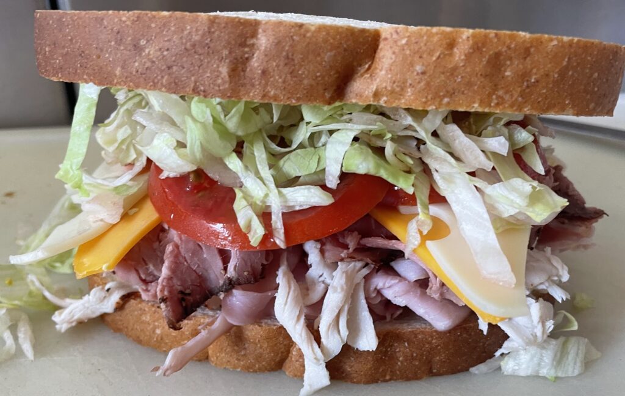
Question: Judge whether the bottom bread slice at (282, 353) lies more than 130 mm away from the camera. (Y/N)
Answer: Y.

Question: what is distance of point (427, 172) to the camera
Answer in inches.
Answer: 8.3 in.

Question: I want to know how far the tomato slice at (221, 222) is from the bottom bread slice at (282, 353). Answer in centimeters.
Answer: 4.0 cm.

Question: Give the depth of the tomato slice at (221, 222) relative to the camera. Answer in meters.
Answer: 0.201 m.

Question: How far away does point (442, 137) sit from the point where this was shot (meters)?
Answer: 0.202 m.

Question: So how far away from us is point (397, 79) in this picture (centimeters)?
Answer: 18.7 cm.

